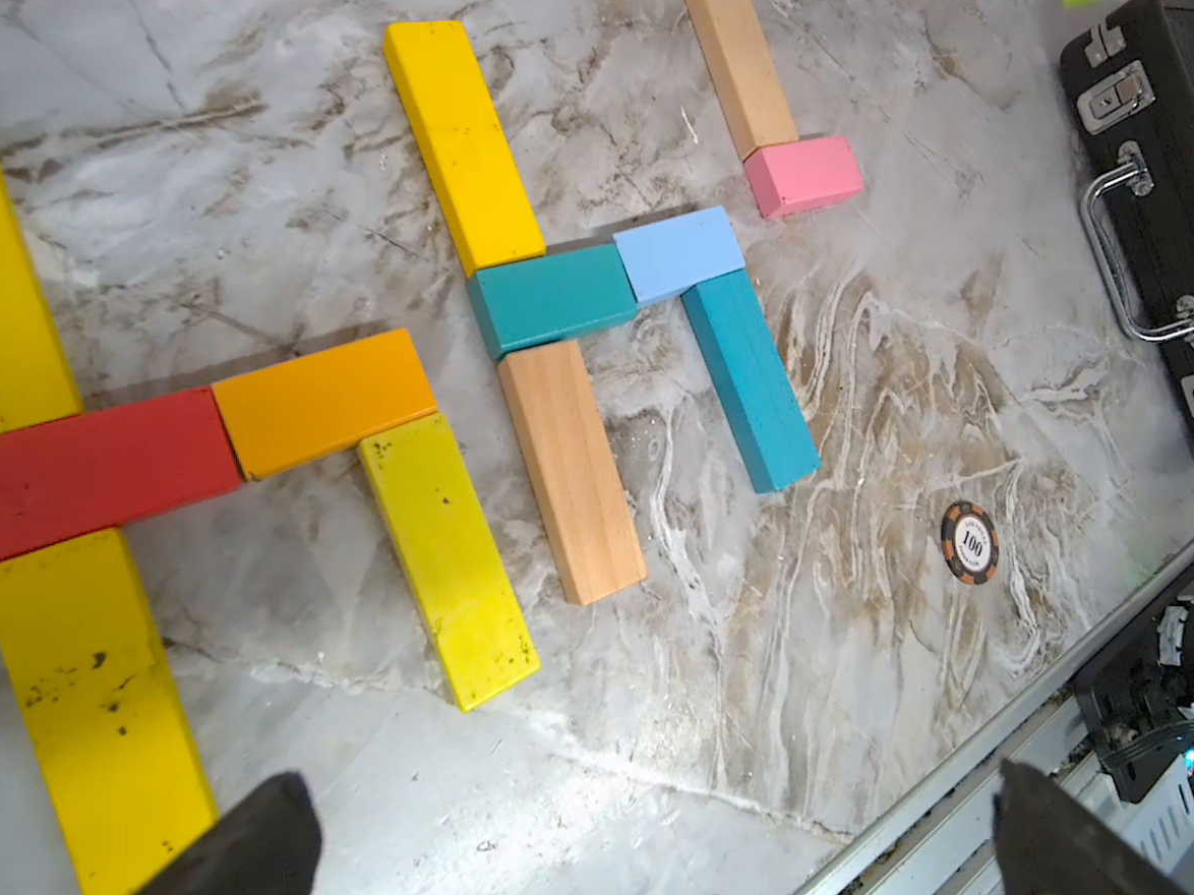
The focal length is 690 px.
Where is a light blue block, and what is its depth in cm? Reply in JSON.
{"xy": [721, 304], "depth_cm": 29.6}
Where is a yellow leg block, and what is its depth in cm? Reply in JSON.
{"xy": [77, 635], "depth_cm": 17.9}
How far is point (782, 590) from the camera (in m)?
0.300
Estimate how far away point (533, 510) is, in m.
0.256
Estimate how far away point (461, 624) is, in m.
0.223
